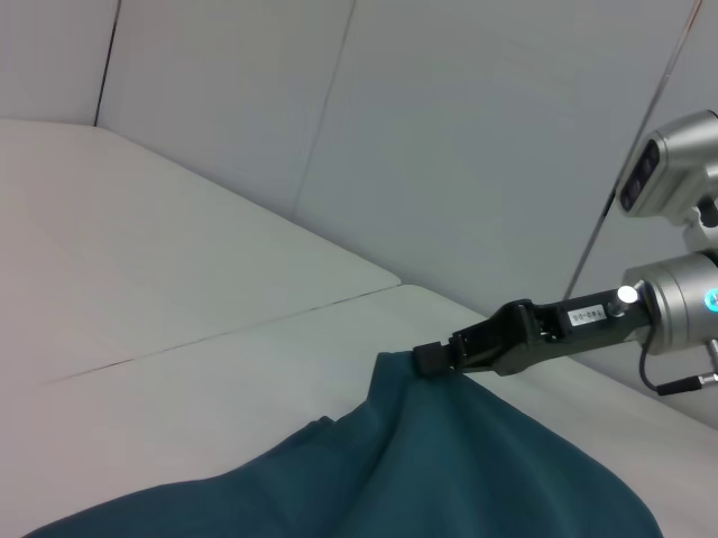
Does the spot at pixel (167,111) sit beyond the 160 centimetres mark from the camera? (yes/no)
No.
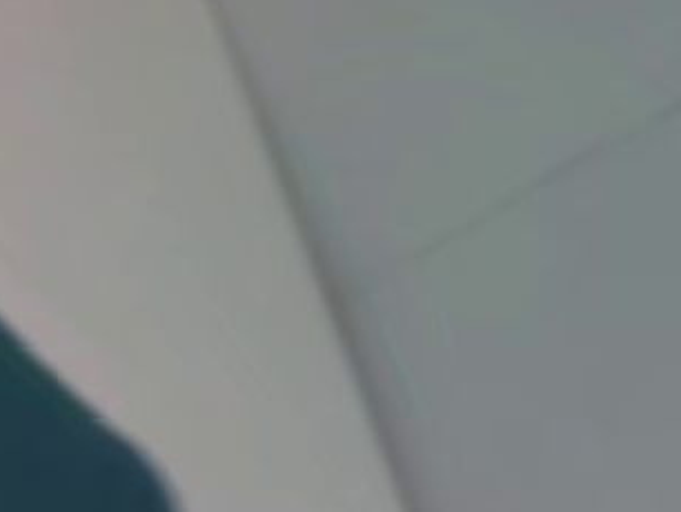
Does the spot at pixel (484,330) sit beyond the 100 centimetres mark from the camera? (yes/no)
No.
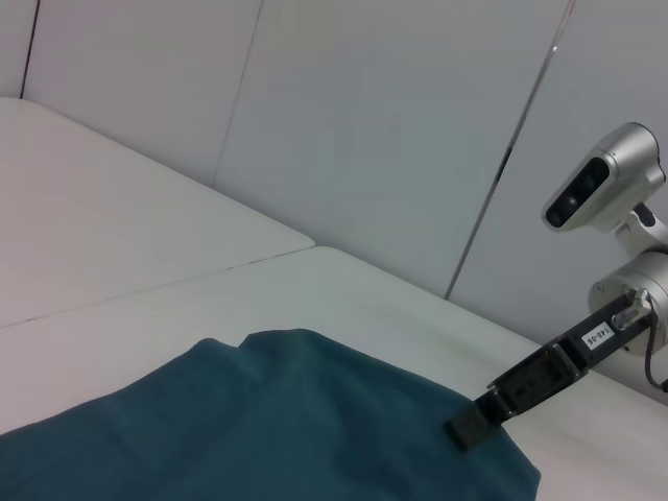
Does the pale panelled wall @ (397,124) sit beyond the 200 centimetres mark from the camera? (yes/no)
No.
